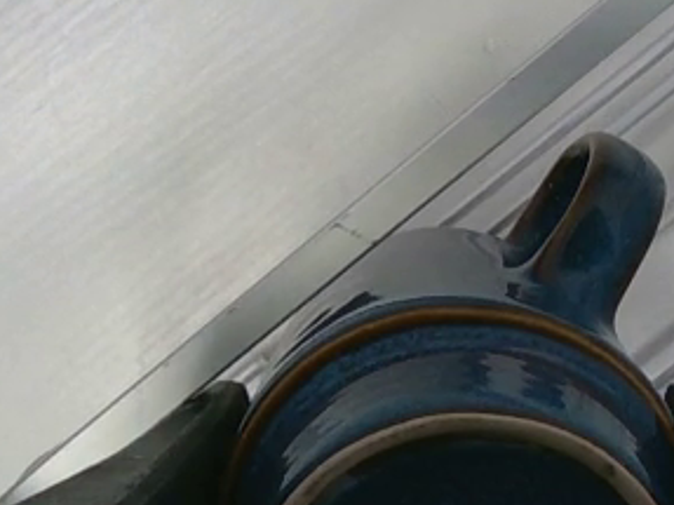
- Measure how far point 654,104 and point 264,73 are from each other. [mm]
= 93
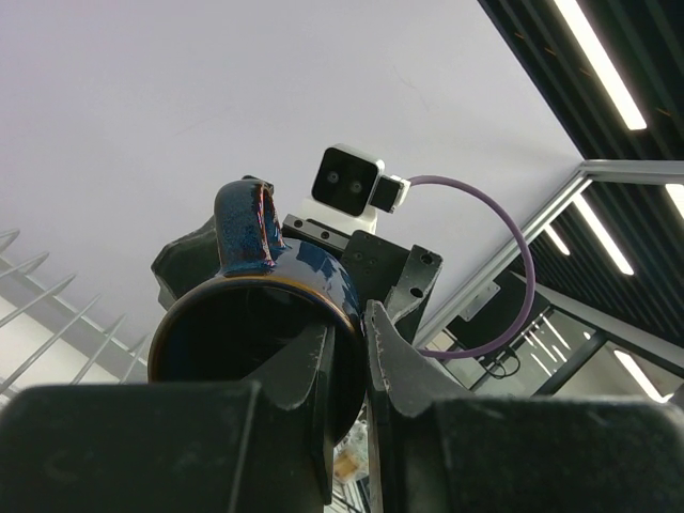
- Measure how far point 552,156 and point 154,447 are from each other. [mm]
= 969
